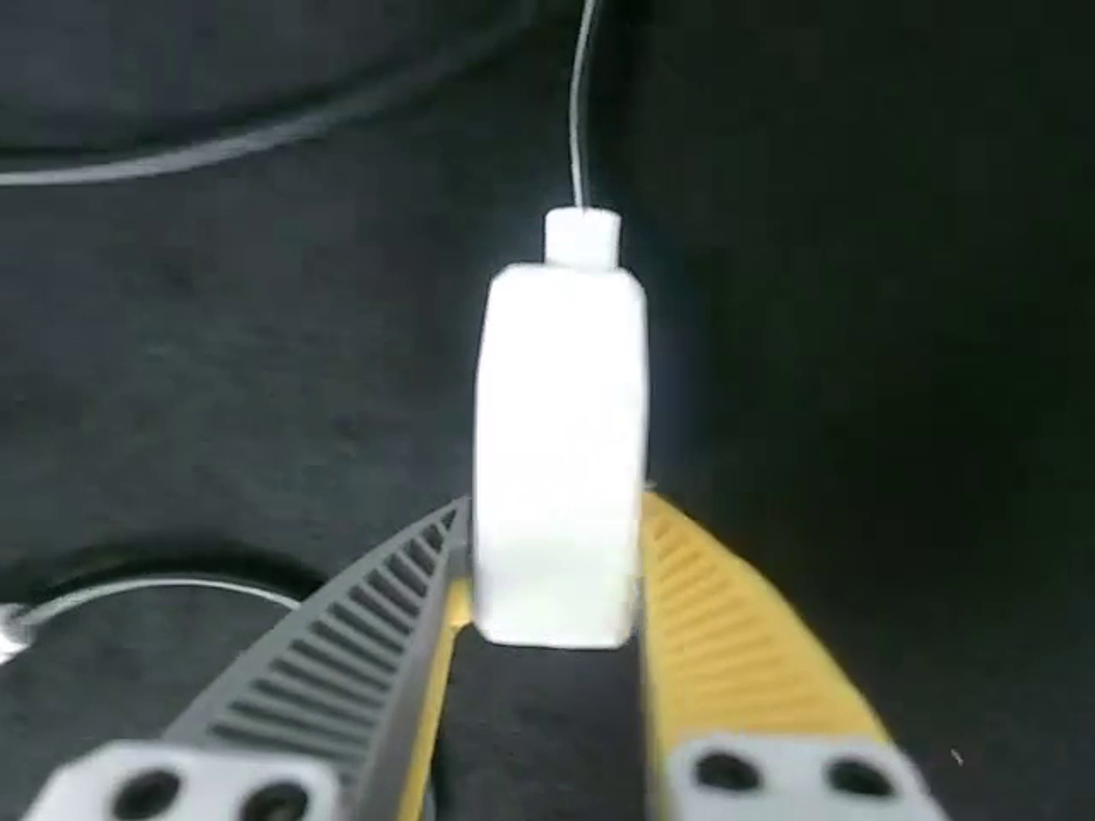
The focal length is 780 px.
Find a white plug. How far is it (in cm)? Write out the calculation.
Location: (560, 389)
Edges: (556, 645), (566, 209)
Span in the image = √((566 - 556)² + (645 - 209)²) = 436 px
True span ≈ 6.3 cm
Distance = focal length × true span / span in the image = 780 × 6.3 / 436 = 11.3 cm
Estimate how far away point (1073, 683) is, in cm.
15.4
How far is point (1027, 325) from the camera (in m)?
0.117
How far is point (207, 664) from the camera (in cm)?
15.3
